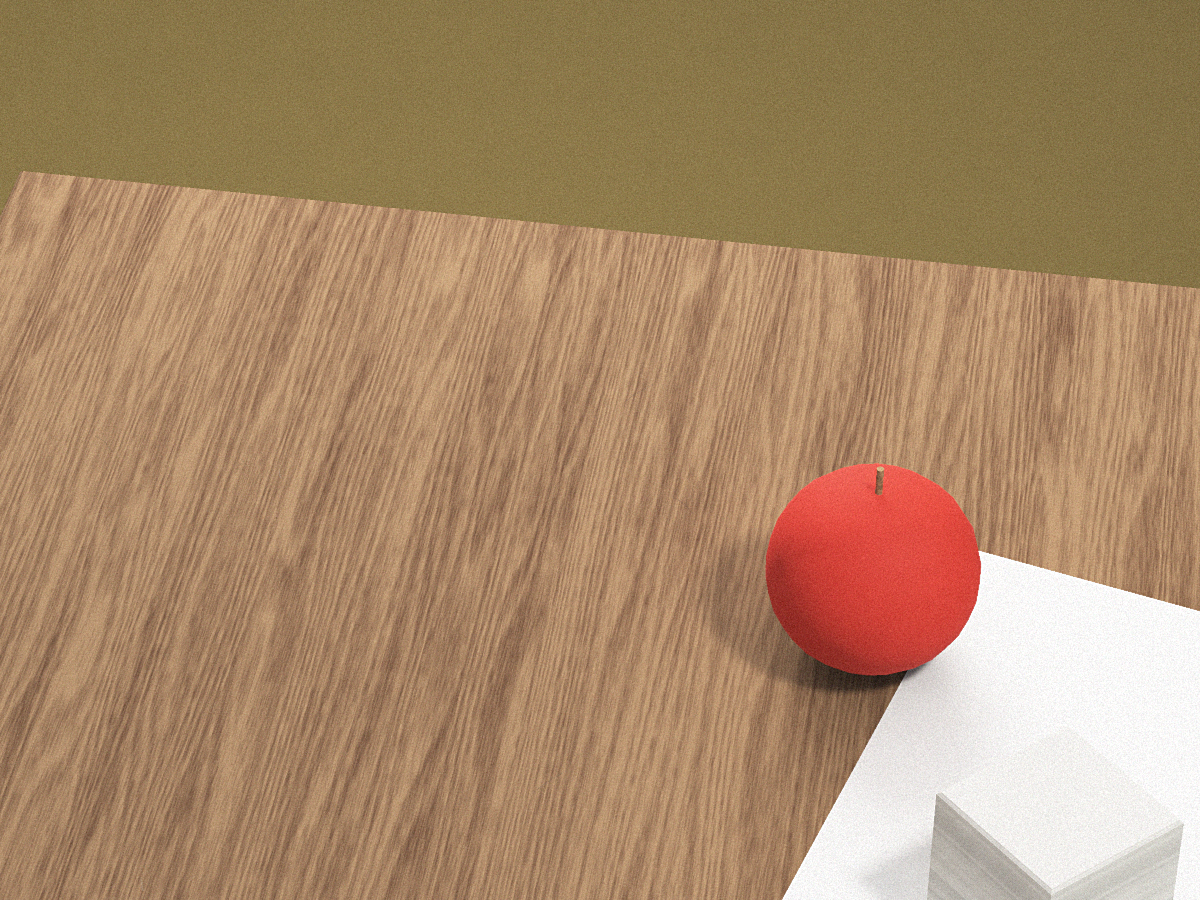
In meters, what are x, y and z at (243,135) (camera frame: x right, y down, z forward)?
(-0.238, -0.210, 2.787)

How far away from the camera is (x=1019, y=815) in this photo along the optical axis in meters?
1.277

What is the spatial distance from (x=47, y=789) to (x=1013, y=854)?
32.0cm

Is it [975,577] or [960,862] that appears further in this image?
[975,577]

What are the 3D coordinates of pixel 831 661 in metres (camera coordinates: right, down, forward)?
(0.077, 0.070, 1.387)

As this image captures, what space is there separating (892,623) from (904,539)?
2.8 cm

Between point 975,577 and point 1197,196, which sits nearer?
point 975,577

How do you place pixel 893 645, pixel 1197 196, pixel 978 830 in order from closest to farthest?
pixel 978 830
pixel 893 645
pixel 1197 196

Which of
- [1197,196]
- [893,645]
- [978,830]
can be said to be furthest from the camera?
[1197,196]

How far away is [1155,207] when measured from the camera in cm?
273.8

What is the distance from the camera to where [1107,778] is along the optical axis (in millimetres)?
1291

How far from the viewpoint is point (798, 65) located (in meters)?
2.863

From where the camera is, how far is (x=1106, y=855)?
1264 mm

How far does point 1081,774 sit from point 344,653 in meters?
0.267

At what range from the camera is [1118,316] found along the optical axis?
5.143 feet

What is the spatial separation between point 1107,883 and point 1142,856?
0.014 m

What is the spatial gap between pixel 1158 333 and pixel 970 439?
0.325 feet

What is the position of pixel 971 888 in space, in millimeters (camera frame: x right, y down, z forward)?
(115, 136, 1289)

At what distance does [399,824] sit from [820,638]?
0.153 metres

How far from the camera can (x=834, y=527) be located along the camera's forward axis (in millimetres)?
1371

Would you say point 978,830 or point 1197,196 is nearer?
point 978,830

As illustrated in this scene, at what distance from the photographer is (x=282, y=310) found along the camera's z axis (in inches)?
61.52

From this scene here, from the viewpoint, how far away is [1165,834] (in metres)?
1.274
